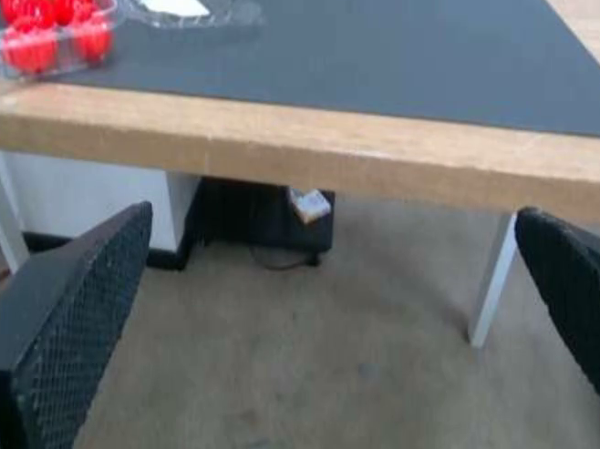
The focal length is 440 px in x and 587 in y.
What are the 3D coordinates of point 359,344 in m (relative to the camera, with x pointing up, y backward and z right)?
(-0.220, -1.093, 0.148)

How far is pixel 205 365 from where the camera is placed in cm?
103.6

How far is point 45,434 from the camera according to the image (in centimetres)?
7.3

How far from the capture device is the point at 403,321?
1145 millimetres

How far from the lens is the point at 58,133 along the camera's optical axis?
26.0 centimetres

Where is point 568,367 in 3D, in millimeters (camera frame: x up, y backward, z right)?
(-257, -1070, 647)

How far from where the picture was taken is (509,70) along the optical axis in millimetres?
296

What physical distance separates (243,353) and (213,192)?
40.6 cm

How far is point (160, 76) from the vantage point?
0.952 feet

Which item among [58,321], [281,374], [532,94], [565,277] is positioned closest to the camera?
[58,321]

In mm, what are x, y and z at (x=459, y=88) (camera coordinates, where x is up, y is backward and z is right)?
(66, -281, 103)

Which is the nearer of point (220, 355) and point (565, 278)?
point (565, 278)

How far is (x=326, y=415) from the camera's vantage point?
0.970 metres

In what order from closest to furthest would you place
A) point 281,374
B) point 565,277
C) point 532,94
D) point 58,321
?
point 58,321, point 565,277, point 532,94, point 281,374

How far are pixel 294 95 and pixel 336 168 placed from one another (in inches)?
2.26

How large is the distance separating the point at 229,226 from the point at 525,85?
1.017 m

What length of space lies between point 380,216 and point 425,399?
20.41 inches

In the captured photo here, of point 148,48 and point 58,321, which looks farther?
point 148,48

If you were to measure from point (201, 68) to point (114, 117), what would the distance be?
0.067m

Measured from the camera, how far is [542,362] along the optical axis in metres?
1.077

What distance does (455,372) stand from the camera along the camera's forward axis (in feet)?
3.458

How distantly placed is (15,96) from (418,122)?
0.251 meters

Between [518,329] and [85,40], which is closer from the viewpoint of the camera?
[85,40]
